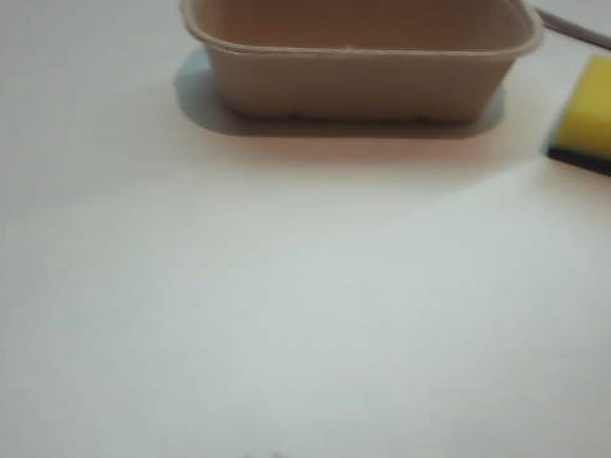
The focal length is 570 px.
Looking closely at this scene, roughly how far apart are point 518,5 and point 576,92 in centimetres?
6.4

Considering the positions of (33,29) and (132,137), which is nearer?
(132,137)

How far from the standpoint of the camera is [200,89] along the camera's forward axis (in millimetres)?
336

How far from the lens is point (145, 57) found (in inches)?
14.17

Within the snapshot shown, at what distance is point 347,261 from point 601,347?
0.338 feet

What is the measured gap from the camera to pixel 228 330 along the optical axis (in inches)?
8.43

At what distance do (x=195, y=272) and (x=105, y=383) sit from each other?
57 mm

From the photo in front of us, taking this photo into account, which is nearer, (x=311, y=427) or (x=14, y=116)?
(x=311, y=427)

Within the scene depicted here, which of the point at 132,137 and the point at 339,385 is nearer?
the point at 339,385

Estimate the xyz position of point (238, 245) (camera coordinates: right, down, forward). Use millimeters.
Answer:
(-29, 7, 247)

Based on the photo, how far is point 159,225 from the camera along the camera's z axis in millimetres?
254

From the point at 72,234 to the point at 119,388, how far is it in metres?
0.082

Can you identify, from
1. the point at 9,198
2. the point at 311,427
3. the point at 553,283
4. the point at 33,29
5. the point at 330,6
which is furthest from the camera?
the point at 33,29

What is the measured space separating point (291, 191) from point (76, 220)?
0.097 metres

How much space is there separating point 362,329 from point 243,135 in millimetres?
136

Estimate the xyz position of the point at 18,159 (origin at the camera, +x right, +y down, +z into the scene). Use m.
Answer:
(-0.139, -0.034, 0.284)

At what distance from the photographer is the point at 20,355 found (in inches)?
8.04

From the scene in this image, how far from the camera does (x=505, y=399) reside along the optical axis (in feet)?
0.639

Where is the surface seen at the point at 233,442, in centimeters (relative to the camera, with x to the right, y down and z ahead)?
(-2.3, 6.9, 18.2)

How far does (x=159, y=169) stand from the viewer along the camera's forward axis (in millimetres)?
283

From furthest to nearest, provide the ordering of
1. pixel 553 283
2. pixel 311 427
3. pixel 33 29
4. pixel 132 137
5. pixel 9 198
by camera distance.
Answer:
pixel 33 29 > pixel 132 137 > pixel 9 198 > pixel 553 283 > pixel 311 427

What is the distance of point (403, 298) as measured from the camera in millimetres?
227

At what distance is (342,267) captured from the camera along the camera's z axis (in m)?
0.238
